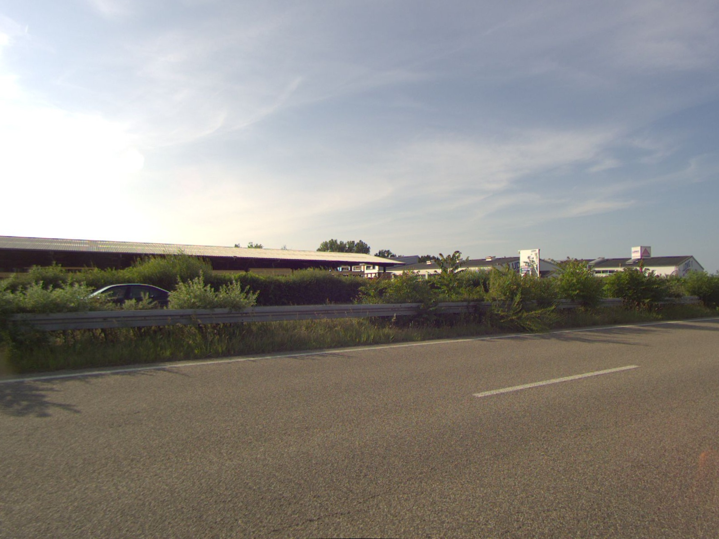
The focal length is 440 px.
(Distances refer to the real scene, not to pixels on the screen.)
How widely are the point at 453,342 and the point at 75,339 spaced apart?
7.14m

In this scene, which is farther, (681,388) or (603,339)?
(603,339)

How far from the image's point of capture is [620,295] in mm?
17474

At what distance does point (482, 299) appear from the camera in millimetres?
13401

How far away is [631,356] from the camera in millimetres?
8441

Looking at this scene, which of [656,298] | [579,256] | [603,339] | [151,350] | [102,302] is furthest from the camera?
[656,298]

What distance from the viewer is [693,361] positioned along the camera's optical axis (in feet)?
26.1

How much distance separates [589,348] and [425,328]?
145 inches

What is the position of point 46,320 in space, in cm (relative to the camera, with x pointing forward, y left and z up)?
(763, 542, -85)

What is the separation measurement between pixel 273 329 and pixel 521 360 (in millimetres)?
4732

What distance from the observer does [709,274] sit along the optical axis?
21.4 metres

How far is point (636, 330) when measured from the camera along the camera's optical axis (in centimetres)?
1229

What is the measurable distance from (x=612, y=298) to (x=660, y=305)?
213 centimetres

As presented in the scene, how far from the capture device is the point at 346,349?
857 centimetres

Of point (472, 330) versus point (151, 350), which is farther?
point (472, 330)

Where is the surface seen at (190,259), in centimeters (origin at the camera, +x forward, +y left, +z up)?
(2957, 1129, 64)

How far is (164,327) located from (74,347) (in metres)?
1.53

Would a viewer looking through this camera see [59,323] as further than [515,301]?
No

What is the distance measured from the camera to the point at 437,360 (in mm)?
7699

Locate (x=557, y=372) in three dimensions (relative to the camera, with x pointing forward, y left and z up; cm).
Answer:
(690, -309, -154)

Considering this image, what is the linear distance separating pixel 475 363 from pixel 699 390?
3.02 meters

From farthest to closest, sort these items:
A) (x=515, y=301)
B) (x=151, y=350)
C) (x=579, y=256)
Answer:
(x=579, y=256) → (x=515, y=301) → (x=151, y=350)

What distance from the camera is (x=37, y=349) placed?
720 centimetres
